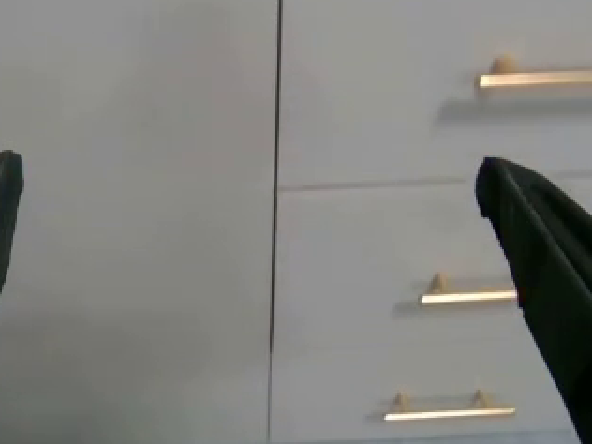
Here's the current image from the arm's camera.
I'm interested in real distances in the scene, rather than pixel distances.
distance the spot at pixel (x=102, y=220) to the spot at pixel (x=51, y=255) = 70 millimeters
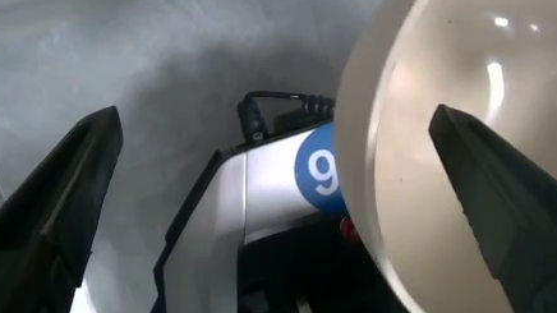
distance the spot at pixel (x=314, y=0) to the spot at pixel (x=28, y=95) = 458 millimeters
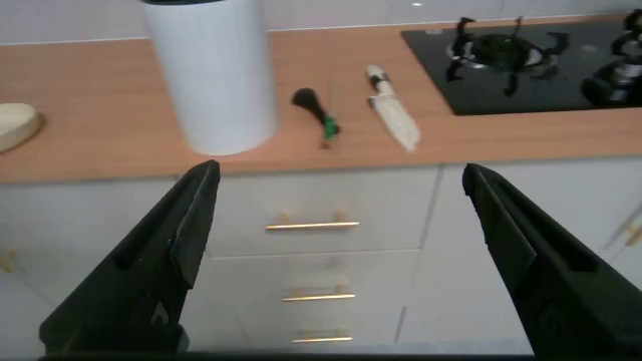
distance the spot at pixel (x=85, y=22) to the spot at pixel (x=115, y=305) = 985 millimeters
